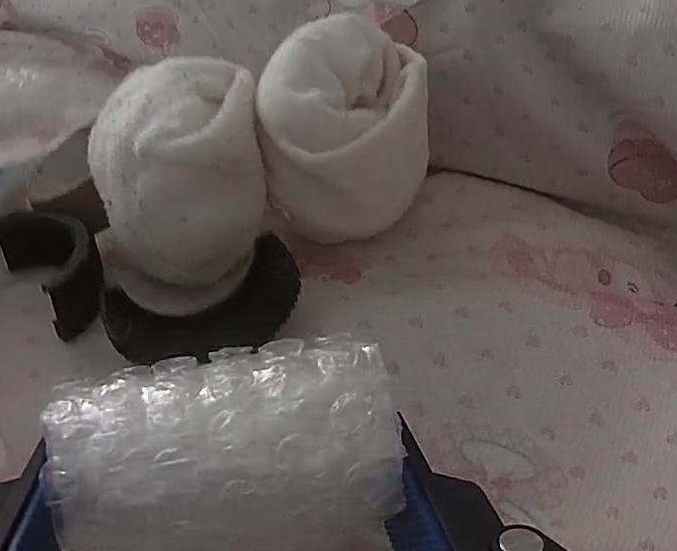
Depth-wise, pixel 71,73 exceeds pixel 660,423 by 170 millimeters.
Depth-wise, pixel 359,237 exceeds pixel 299,538 by 90 millimeters.
Depth-wise, pixel 115,118 exceeds pixel 353,523 by 60 millimeters.
From pixel 78,394 to pixel 359,237 it is 106 millimeters.
The image puts pixel 78,394 at a depth of 102 millimeters.
Measured in 3D, the distance from pixel 660,423 to pixel 71,73 is 324 millimeters.
Taking depth into account, pixel 299,538 and pixel 115,118 are 121 millimeters apart.
